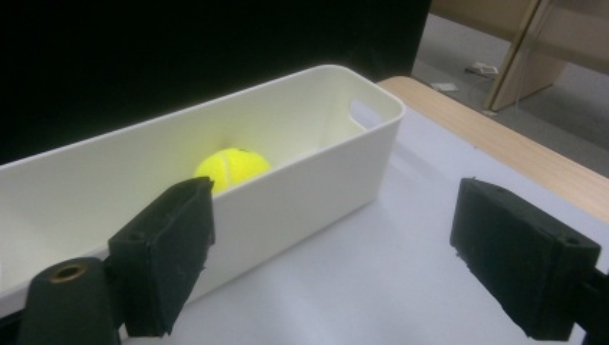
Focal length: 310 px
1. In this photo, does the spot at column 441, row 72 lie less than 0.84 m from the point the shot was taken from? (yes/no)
no
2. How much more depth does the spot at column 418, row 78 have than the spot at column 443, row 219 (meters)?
1.605 m
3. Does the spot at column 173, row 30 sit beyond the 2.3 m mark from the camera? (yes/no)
no
